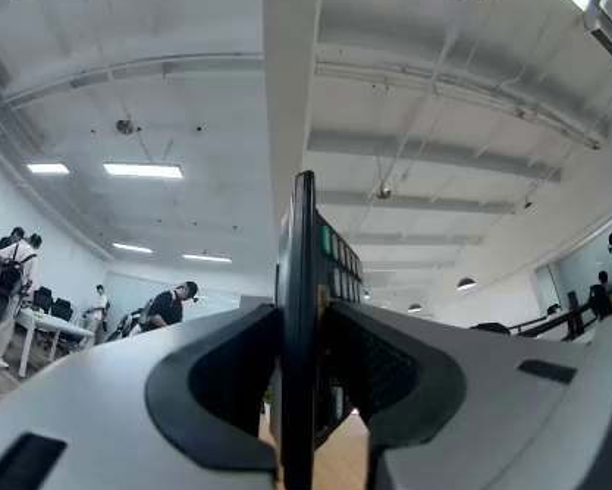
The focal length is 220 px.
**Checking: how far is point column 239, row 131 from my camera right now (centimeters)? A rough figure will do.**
286 cm

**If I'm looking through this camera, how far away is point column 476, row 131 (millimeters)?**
2646 mm

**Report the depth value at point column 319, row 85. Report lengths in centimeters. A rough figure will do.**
218 cm

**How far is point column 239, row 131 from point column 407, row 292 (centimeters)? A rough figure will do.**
728 cm

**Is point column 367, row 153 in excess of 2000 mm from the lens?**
yes

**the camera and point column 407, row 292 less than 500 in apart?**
yes

